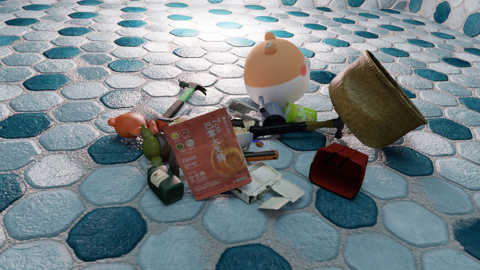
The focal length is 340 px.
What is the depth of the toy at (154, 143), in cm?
103.8
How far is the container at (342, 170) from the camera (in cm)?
96.2
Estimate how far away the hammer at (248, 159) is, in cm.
97.0
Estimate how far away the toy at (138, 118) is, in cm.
112.5
